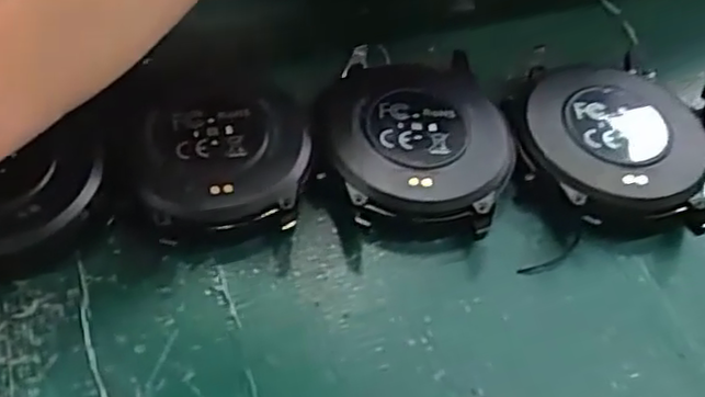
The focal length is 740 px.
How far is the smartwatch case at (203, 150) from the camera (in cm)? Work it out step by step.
Edge pixels: (118, 157), (310, 157)
Actual span ≈ 4.3 cm
Apparent span = 310 - 118 = 192 px
Depth = focal length * actual span / apparent span = 740 * 4.3 / 192 = 16.6 cm
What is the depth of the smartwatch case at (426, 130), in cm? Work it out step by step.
Edge pixels: (313, 142), (515, 142)
Actual span ≈ 4.7 cm
Apparent span = 515 - 313 = 202 px
Depth = focal length * actual span / apparent span = 740 * 4.7 / 202 = 17.2 cm
